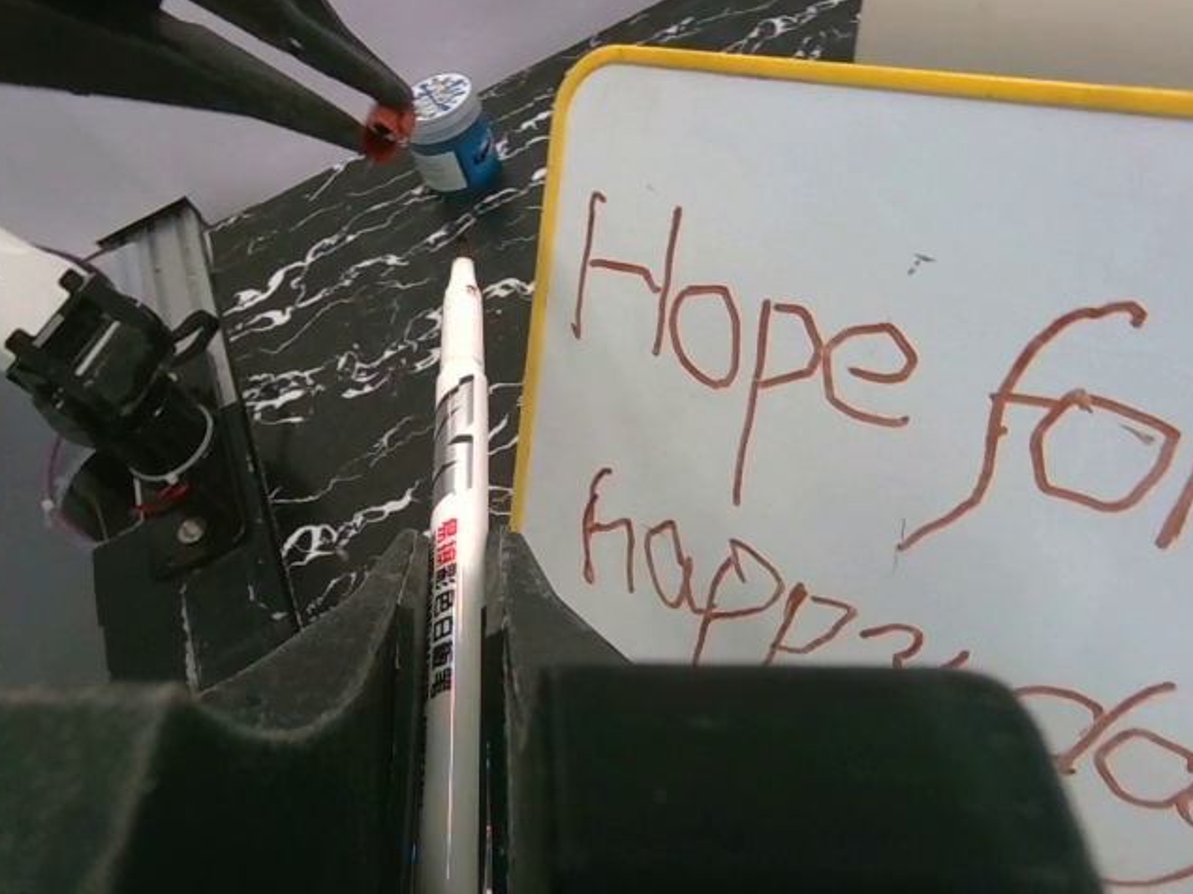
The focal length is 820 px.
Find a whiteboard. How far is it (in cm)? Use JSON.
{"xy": [908, 444], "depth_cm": 25.1}
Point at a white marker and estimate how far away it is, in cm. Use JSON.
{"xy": [459, 500], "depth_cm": 14.2}
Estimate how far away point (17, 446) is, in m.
0.643
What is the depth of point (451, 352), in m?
0.158
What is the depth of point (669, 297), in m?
0.290
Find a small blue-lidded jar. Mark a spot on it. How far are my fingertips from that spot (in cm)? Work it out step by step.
Where the fingertips would meet: pixel (459, 548), depth ≈ 14.9 cm
Small blue-lidded jar: pixel (449, 143), depth ≈ 62.3 cm
Forward = object depth - fingertip depth = 62.3 - 14.9 = 47.4 cm
Right of the fingertips ≈ -3.3 cm
Down from the fingertips ≈ -25.4 cm
Straight-line distance = √(forward² + right² + down²) = √(47.4² + (-3.3)² + (-25.4)²) = 53.9 cm
